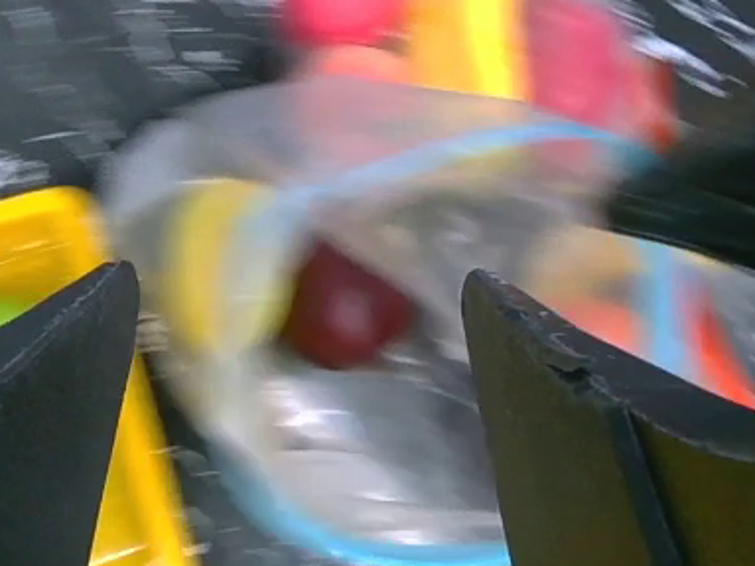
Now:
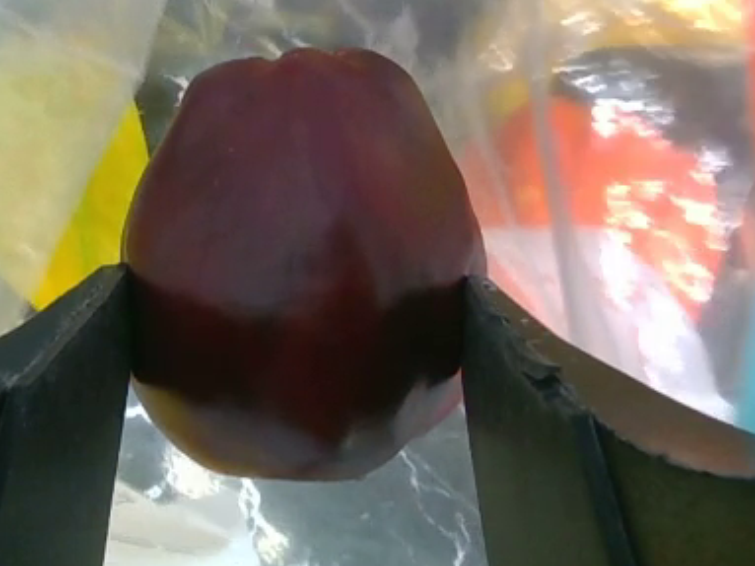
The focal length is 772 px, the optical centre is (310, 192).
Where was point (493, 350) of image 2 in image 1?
on the gripper
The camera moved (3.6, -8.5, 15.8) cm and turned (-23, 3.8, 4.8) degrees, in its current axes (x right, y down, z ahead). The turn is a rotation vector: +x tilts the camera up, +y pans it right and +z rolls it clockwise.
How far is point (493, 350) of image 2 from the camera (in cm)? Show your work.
In image 1: it moves with the camera, so can't triangulate
Depth by eye ≈ 11.1 cm
